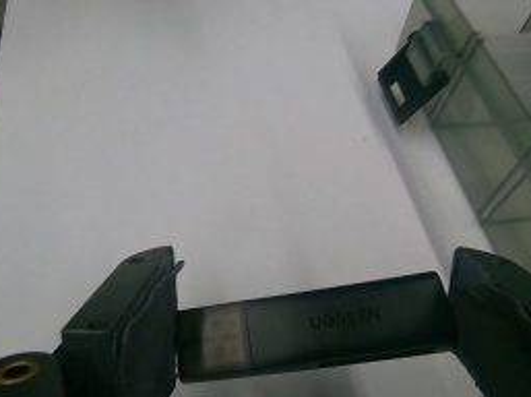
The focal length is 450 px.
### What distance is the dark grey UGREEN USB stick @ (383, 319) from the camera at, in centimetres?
approx. 8.5 centimetres

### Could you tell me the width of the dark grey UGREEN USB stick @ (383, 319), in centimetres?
approx. 1.4 centimetres

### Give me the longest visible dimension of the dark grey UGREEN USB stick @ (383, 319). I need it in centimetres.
approx. 5.2 centimetres

